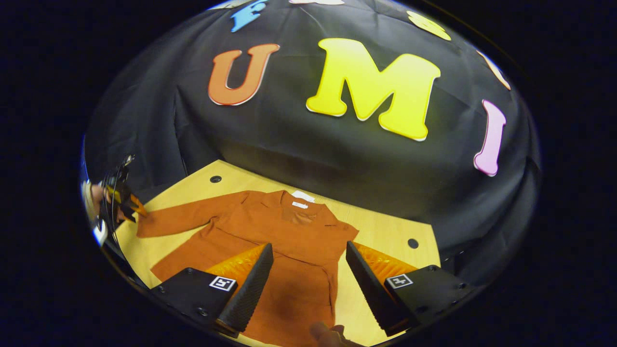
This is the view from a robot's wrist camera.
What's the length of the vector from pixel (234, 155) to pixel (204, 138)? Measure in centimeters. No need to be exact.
21 cm
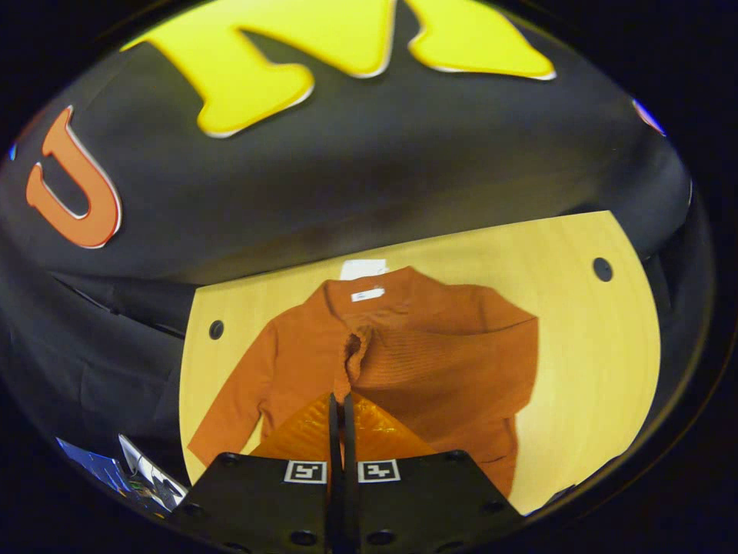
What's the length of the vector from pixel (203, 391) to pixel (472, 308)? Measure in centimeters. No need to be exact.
60 cm
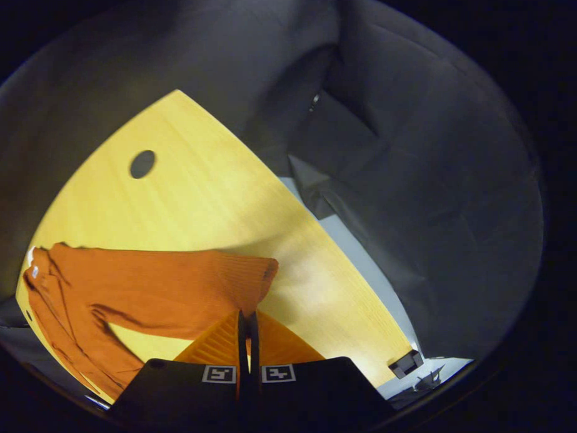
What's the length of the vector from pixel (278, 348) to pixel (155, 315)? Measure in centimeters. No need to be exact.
24 cm
